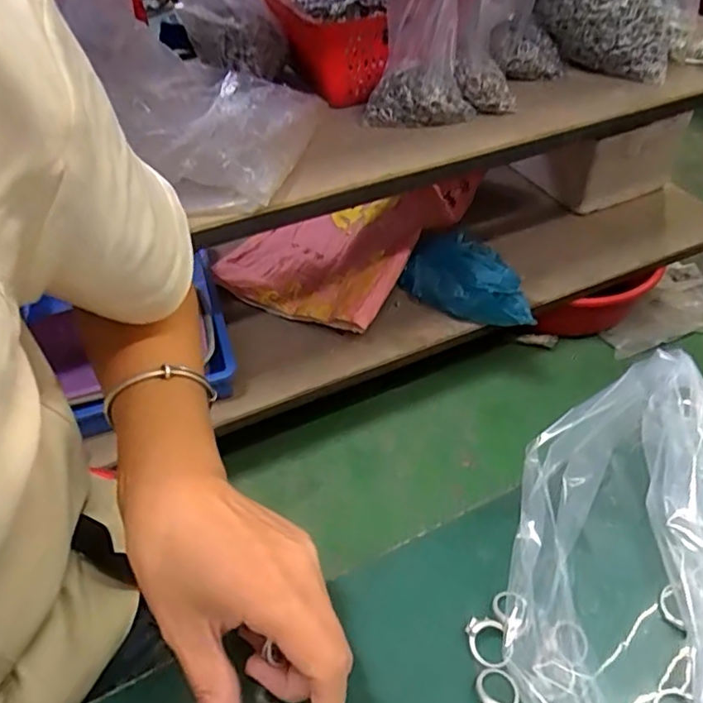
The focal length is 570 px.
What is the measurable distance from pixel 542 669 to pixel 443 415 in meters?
1.023

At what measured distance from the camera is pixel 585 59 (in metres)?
0.984

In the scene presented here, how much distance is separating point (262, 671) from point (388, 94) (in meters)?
0.861

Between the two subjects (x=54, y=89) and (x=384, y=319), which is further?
(x=384, y=319)

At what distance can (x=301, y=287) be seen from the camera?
3.965 ft

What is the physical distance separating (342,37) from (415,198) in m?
0.386

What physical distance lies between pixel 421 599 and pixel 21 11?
0.940ft

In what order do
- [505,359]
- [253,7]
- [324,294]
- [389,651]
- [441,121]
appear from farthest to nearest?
[505,359] → [324,294] → [253,7] → [441,121] → [389,651]

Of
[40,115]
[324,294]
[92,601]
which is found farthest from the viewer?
[324,294]

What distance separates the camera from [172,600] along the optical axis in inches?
9.15

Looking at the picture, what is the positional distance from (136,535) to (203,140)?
2.530 ft

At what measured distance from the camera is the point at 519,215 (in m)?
1.377

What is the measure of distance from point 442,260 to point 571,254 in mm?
347

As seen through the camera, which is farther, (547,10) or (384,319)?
(384,319)

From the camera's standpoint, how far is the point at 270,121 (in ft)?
2.915

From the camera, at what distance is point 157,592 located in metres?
0.235

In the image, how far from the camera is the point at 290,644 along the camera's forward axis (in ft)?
0.713

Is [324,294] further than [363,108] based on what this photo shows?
Yes

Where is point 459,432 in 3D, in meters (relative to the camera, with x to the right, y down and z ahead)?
(0.235, 0.174, 1.242)

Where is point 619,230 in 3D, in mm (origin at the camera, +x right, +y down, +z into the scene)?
(612, -278, 1292)

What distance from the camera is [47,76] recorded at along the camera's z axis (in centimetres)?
18.8

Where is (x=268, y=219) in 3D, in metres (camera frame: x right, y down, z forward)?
(-0.111, -0.178, 0.770)

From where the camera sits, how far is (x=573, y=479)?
0.276 metres
